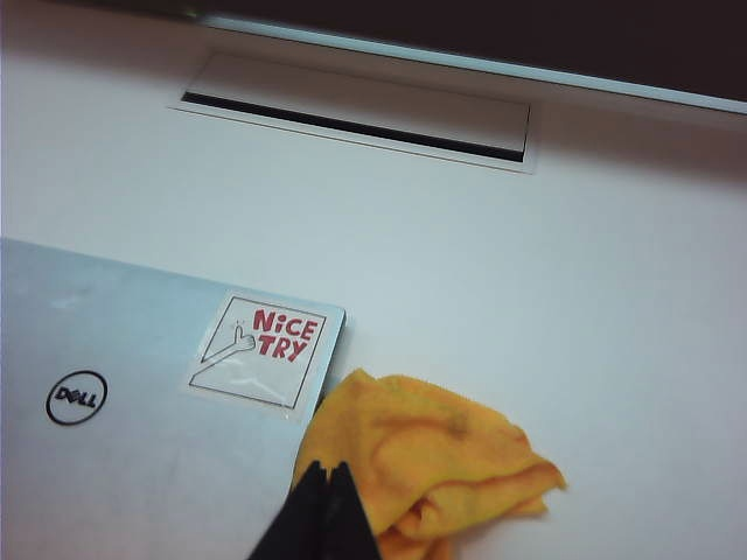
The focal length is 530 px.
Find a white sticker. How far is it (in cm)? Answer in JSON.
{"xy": [258, 350], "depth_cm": 39.2}
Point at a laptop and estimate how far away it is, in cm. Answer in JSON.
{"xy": [161, 390], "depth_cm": 37.3}
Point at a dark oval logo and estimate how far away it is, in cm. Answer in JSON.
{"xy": [76, 397], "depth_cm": 36.9}
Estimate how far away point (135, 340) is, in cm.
39.5
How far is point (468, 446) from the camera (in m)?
0.351
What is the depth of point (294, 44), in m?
0.632
